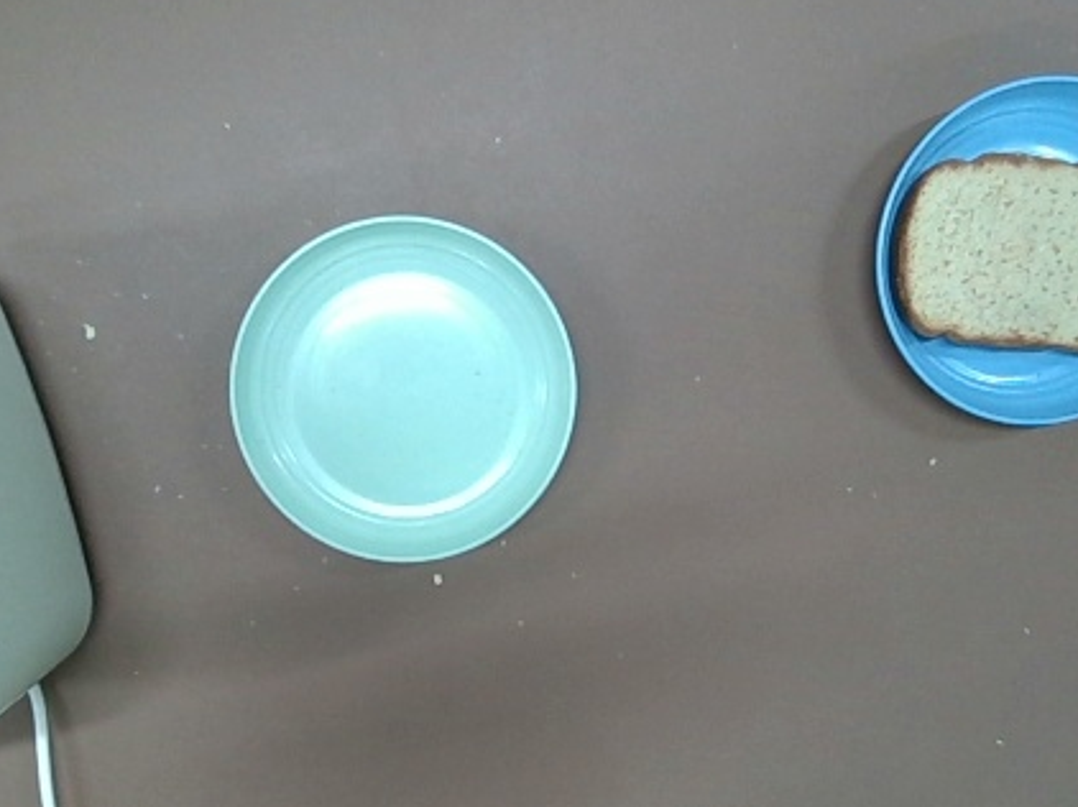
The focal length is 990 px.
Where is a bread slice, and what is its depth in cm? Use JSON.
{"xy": [1017, 241], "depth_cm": 55.9}
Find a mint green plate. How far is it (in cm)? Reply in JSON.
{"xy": [404, 381], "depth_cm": 58.3}
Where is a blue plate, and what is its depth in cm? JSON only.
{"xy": [1058, 118], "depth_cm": 56.6}
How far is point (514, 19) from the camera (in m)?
0.562
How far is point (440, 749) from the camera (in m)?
0.623
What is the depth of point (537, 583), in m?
0.609
